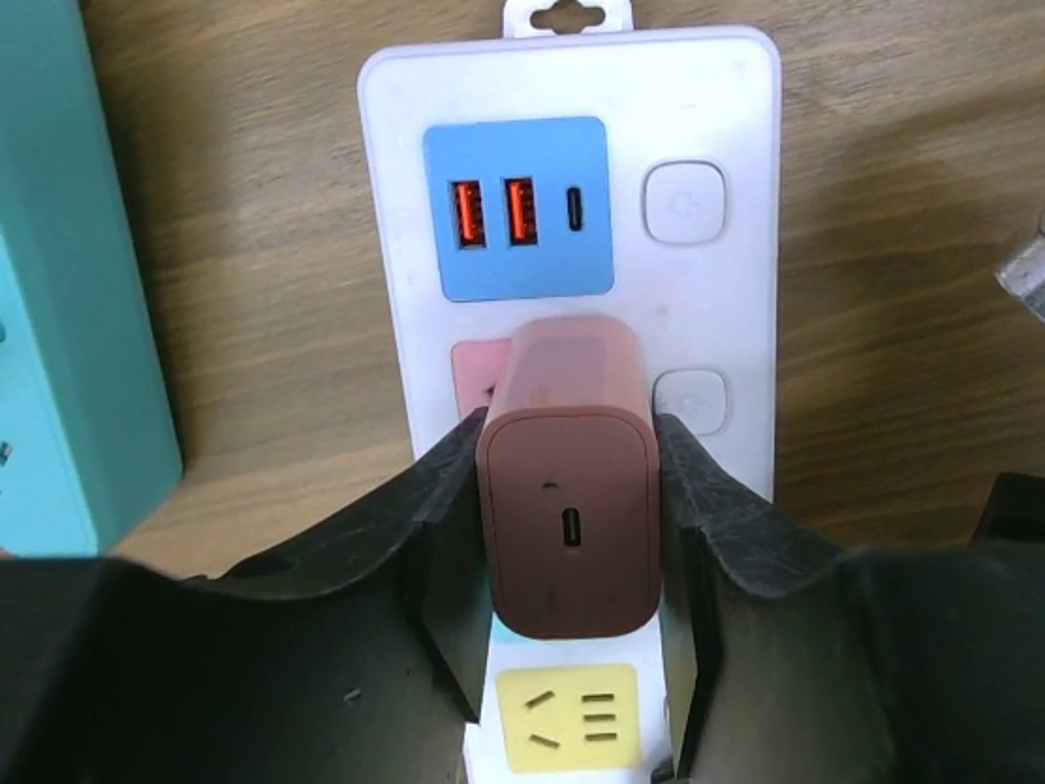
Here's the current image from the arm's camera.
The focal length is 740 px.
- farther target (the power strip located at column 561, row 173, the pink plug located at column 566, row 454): the power strip
